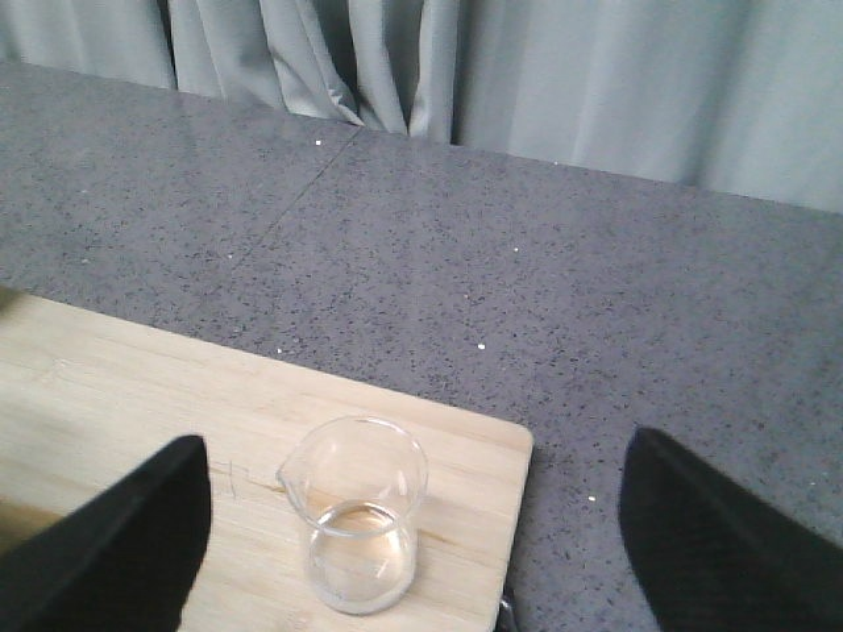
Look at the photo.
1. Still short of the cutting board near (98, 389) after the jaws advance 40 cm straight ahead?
no
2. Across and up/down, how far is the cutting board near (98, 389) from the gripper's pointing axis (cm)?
The gripper should go 16 cm to the left and 8 cm down.
